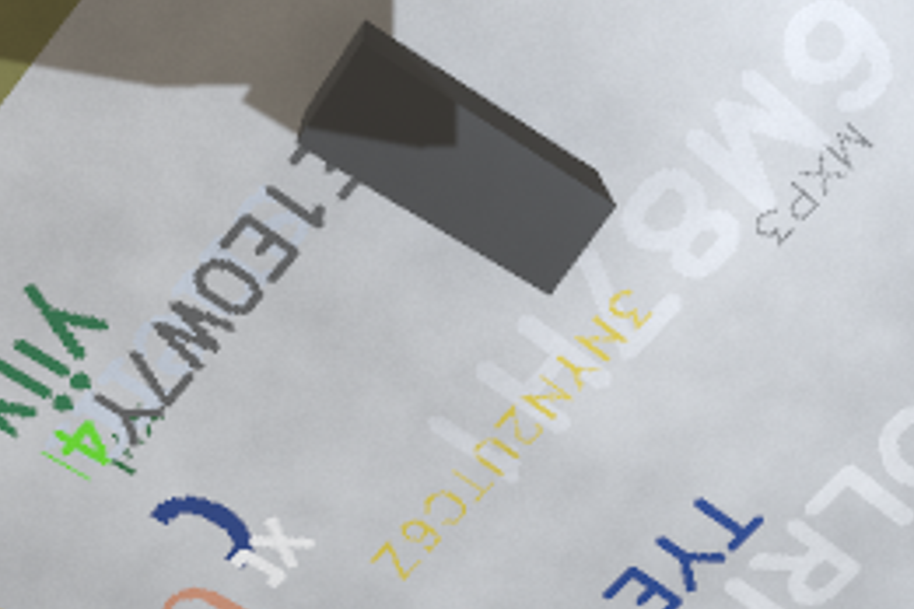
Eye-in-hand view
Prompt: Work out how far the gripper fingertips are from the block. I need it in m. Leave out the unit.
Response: 0.100

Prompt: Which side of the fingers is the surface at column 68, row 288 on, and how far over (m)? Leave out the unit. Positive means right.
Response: -0.094

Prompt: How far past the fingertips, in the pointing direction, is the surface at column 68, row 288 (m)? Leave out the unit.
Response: 0.112

